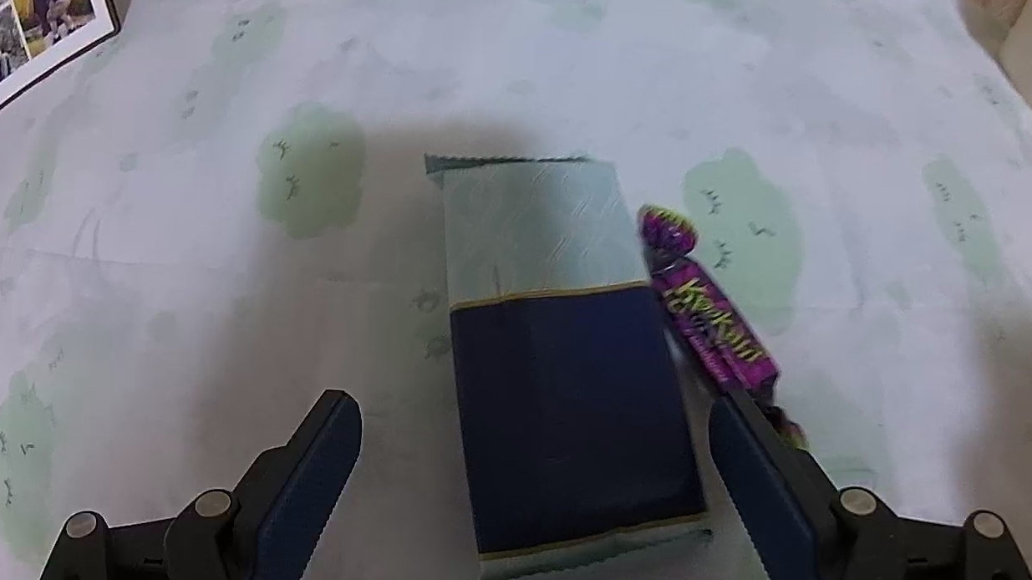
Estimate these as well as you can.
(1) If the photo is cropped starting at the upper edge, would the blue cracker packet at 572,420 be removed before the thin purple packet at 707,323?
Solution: No.
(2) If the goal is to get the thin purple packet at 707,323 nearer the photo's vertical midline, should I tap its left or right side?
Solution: Right.
